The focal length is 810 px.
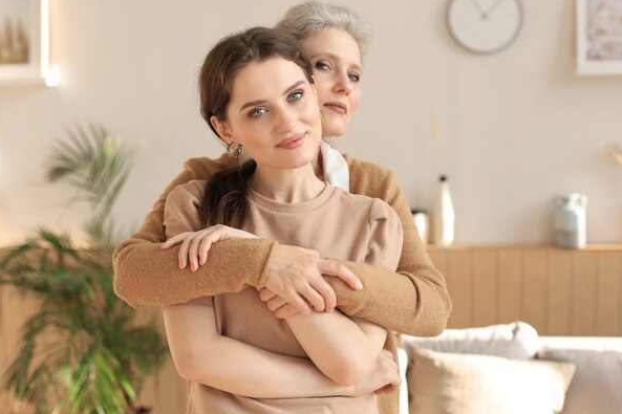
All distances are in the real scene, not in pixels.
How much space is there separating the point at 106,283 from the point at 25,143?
1.03 m

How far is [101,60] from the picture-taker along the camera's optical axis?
13.9 feet

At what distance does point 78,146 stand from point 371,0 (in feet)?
5.57

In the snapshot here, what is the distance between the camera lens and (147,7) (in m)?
4.20

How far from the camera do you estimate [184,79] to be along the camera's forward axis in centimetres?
419

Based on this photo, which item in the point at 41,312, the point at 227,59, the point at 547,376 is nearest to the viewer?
the point at 227,59

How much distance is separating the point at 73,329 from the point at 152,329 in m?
0.39

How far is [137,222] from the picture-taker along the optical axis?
168 inches

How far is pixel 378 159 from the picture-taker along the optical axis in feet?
13.5

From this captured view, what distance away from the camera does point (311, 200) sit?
150 cm

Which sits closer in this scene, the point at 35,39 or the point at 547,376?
the point at 547,376

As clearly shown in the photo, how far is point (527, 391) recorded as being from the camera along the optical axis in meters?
2.88

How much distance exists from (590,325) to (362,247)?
9.27 feet

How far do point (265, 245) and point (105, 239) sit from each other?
296cm

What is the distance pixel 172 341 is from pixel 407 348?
1.83 m

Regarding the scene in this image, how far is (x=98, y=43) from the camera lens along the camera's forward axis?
425 centimetres

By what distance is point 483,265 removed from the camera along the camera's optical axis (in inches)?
156

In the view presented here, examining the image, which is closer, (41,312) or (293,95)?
(293,95)

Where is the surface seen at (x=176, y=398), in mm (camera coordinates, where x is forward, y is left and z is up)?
(4222, 700, -1001)

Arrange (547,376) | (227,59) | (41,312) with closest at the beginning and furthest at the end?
(227,59) → (547,376) → (41,312)

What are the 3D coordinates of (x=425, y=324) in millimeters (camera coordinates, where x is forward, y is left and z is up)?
(1468, -207, -213)

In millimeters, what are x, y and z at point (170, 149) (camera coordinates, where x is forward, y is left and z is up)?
(4233, 735, 302)
